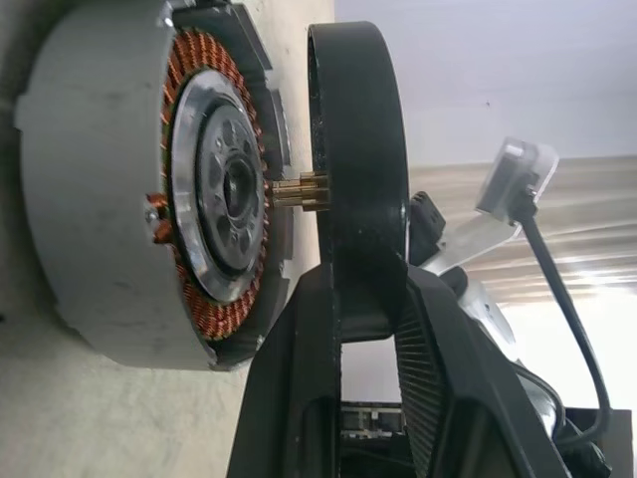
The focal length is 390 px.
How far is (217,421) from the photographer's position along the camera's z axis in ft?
0.490

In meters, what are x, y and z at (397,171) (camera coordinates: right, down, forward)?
(0.015, -0.013, 0.076)

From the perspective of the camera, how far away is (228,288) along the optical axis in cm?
10.8

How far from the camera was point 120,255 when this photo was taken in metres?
0.071

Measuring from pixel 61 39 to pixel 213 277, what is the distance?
60 mm

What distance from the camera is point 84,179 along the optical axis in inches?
2.64

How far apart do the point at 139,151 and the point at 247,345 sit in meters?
0.069

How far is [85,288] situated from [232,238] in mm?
39

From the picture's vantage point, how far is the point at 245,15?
0.118m

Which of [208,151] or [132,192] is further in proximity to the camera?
[208,151]

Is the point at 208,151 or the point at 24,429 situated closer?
the point at 24,429

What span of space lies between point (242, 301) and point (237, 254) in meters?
0.017

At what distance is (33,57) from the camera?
7.1 centimetres

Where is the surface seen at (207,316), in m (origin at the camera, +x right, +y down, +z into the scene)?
(-0.029, 0.020, 0.102)

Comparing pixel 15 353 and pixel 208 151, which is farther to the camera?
pixel 208 151

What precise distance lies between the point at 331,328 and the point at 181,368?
4.7 centimetres

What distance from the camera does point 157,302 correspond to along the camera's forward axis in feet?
0.248

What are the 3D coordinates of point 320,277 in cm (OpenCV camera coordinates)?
(0.1, 0.8, 8.3)

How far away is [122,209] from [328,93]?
0.147 feet

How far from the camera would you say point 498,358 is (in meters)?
0.065

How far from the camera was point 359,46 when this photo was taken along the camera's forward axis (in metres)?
0.086
